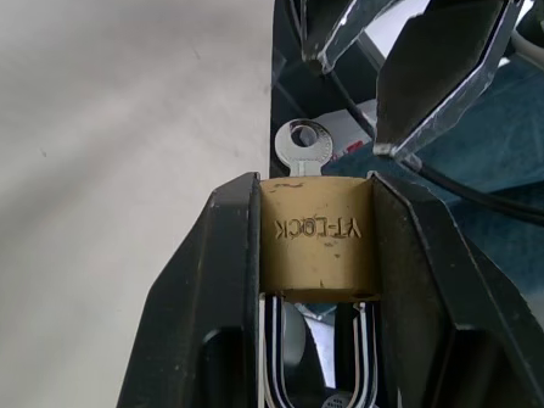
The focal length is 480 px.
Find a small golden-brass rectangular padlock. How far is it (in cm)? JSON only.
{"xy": [317, 255], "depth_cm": 9.0}
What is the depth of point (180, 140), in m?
0.277
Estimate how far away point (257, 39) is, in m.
0.393
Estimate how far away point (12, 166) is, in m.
0.196
